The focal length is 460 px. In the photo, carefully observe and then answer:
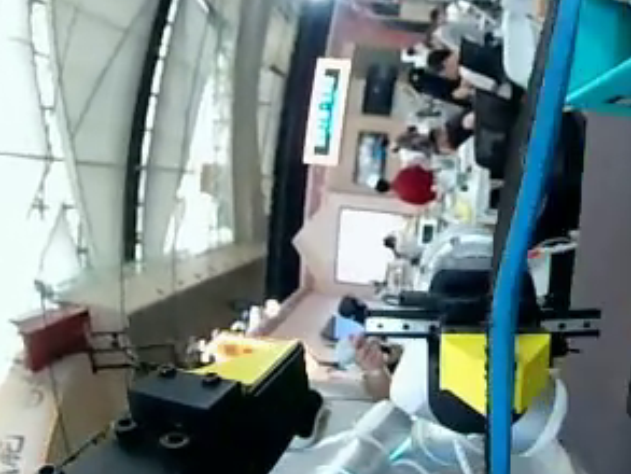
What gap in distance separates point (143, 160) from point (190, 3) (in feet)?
7.741

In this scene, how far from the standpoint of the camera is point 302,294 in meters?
7.996

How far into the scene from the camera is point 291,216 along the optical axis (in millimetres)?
7882

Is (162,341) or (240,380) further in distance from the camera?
(162,341)

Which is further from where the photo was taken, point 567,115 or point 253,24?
point 253,24

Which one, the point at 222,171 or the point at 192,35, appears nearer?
the point at 192,35

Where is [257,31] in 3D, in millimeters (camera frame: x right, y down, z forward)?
(-1046, -3002, 6375)

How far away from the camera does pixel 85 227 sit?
17.674 feet

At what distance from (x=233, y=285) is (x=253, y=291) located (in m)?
0.497

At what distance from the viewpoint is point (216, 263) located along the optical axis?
7.420 meters

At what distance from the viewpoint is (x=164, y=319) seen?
20.847ft

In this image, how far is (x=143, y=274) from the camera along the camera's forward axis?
246.21 inches

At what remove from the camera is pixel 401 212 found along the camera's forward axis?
6.815 meters

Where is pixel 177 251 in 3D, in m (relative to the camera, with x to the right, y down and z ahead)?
(-2.206, 0.255, 6.958)

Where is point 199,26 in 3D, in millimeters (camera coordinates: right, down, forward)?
(-1968, -3016, 6265)

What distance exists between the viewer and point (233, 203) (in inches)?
303.05

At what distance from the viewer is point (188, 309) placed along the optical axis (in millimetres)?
6764

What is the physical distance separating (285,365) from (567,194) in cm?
171.0

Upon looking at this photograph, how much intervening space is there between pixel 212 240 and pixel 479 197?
5771 millimetres

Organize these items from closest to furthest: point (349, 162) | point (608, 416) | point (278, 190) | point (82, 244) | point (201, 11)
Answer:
point (608, 416) → point (82, 244) → point (201, 11) → point (349, 162) → point (278, 190)

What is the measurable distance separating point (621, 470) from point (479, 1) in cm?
494.4

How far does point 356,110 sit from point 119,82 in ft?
12.046

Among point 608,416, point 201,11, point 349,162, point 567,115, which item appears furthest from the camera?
point 349,162
